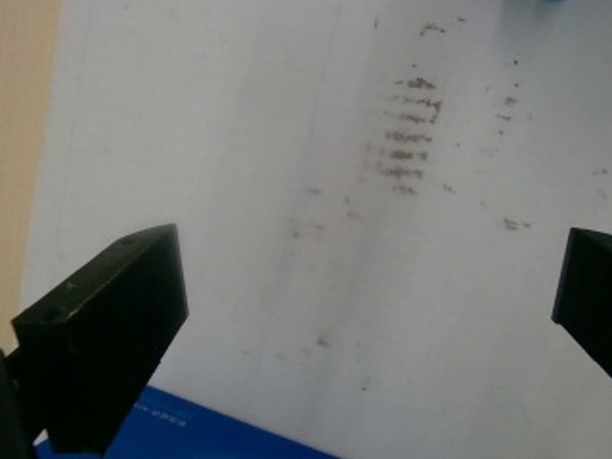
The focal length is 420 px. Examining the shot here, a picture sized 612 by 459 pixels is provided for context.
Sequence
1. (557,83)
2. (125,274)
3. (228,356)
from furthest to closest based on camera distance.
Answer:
1. (228,356)
2. (557,83)
3. (125,274)

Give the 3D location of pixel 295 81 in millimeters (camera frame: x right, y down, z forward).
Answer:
(-7, -98, 273)

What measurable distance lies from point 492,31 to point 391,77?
6.5 cm

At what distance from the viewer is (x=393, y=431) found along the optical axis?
0.28 meters

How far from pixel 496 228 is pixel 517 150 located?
4.9 cm

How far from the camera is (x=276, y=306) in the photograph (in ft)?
0.95

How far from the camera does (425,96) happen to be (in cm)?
25.4

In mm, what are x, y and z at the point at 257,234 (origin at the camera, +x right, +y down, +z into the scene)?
(-33, 3, 289)

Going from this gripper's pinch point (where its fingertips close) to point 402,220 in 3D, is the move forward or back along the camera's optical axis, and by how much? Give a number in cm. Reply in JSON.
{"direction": "forward", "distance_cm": 15.2}

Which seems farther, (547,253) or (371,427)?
(371,427)

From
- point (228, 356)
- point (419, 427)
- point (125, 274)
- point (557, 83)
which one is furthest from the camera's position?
point (228, 356)

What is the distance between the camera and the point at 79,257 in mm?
326

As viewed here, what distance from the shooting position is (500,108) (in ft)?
0.80

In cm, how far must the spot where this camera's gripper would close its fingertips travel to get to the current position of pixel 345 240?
16.3

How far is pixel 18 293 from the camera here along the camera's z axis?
0.36 m

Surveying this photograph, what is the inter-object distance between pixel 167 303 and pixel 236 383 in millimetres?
233

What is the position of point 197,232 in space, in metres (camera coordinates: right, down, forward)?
(-0.077, 0.002, 0.300)

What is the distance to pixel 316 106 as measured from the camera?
271 millimetres

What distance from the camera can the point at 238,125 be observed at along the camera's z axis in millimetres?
285

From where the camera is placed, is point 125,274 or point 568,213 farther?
point 568,213

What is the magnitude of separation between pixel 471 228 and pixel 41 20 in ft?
1.18

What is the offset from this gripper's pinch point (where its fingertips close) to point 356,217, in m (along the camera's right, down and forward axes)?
(0.017, -0.015, 0.159)

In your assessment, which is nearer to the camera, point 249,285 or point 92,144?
point 249,285

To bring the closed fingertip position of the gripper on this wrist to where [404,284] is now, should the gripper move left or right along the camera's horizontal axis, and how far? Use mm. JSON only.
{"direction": "right", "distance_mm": 48}

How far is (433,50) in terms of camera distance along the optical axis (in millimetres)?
251

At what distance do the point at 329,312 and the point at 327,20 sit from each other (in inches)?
7.55

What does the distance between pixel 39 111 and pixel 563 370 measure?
16.88 inches
